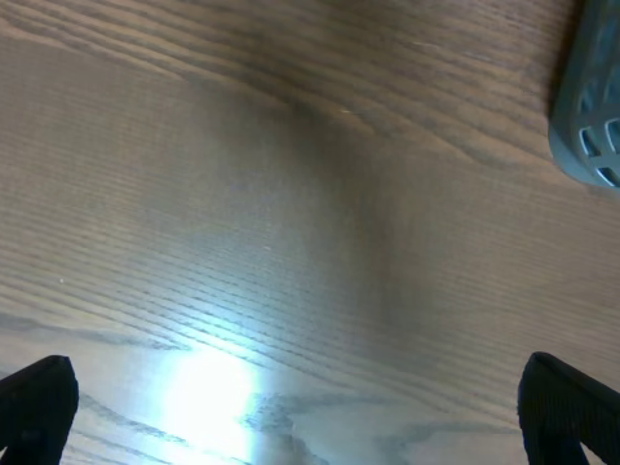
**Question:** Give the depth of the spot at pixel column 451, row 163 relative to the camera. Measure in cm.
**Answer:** 30.8 cm

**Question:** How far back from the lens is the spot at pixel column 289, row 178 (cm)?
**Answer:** 29.6 cm

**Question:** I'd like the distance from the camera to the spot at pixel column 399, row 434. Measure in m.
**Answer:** 0.314 m

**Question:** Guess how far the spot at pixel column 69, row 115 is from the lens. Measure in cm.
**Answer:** 27.7 cm

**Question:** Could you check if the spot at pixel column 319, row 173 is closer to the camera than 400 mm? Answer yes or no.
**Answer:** yes

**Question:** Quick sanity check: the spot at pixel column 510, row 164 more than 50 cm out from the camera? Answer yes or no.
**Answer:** no

